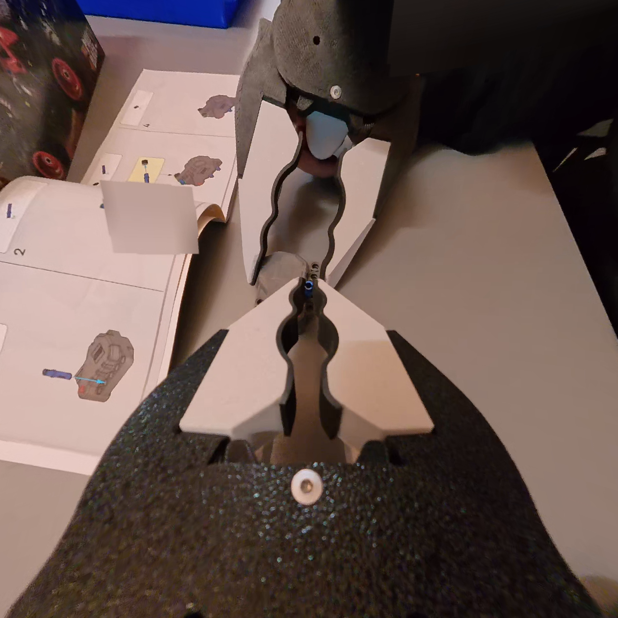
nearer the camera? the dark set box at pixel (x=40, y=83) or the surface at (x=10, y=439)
Looking at the dark set box at pixel (x=40, y=83) and the surface at (x=10, y=439), what sits nearer the lens is the surface at (x=10, y=439).

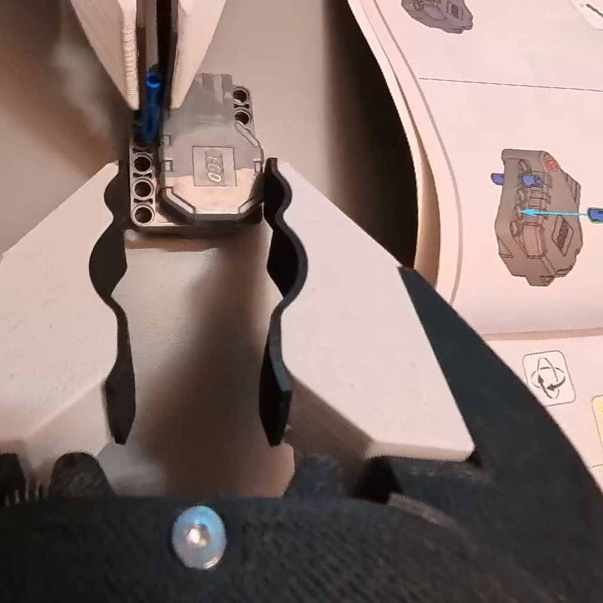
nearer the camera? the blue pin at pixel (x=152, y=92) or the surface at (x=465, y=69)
Looking at the blue pin at pixel (x=152, y=92) and the surface at (x=465, y=69), what sits nearer the lens is the blue pin at pixel (x=152, y=92).

